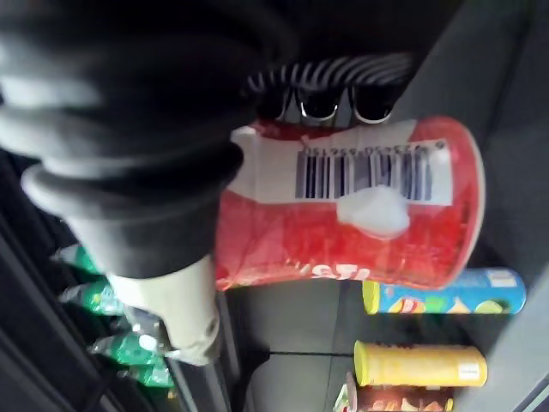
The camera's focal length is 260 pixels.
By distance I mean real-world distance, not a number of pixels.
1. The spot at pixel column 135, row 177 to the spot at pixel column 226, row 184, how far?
1.9 centimeters or so.
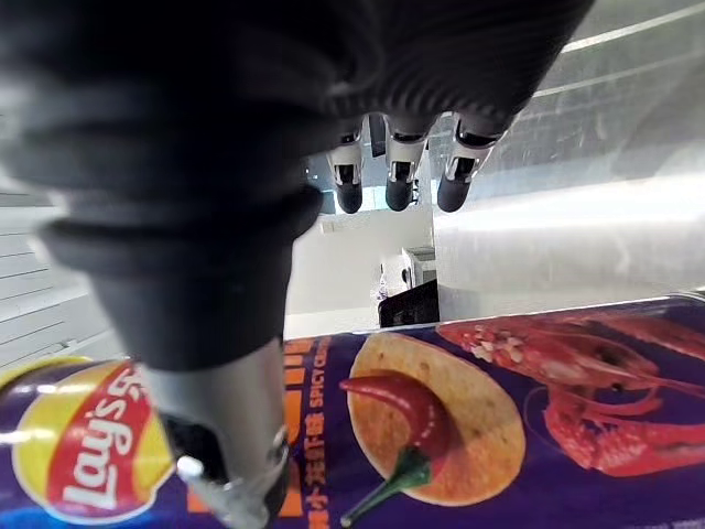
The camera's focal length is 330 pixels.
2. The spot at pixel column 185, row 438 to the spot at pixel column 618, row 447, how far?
10.5 centimeters or so.
